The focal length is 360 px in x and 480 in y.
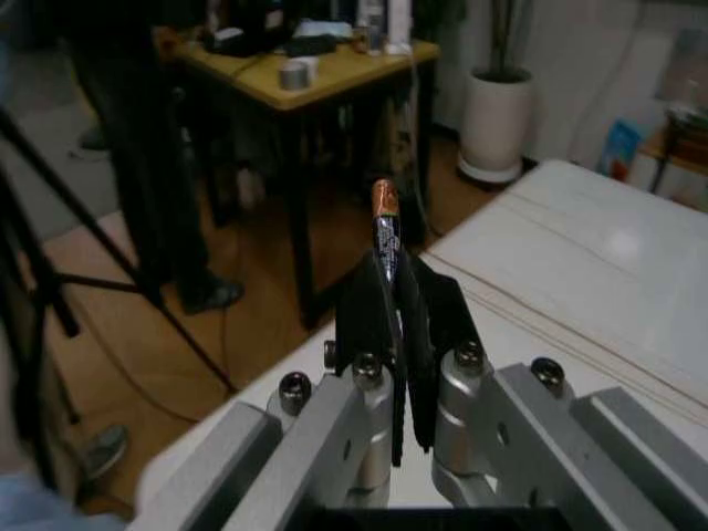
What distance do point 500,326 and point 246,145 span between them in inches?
67.03

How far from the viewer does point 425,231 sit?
1.881m

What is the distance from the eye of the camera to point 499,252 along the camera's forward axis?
1.637 ft

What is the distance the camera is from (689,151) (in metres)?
1.346

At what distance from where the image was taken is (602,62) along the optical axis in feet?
5.873

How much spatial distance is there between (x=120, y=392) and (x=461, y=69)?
2.355 m

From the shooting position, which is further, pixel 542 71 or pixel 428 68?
pixel 542 71

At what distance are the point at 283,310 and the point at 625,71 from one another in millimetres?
1850

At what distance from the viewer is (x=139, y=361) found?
1.379 m

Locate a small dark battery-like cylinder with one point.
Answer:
(384,227)

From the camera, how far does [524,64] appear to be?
2.082m

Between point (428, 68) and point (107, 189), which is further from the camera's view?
point (107, 189)

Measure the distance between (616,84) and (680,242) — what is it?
167.8 cm

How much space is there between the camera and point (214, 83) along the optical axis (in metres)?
1.385

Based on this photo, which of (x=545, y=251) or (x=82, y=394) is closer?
(x=545, y=251)

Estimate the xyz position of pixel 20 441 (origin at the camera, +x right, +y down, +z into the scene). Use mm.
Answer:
(-649, 267, 710)

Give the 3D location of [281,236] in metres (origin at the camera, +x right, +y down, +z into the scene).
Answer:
(-0.353, -0.111, 1.923)

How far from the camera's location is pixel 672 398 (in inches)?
13.33
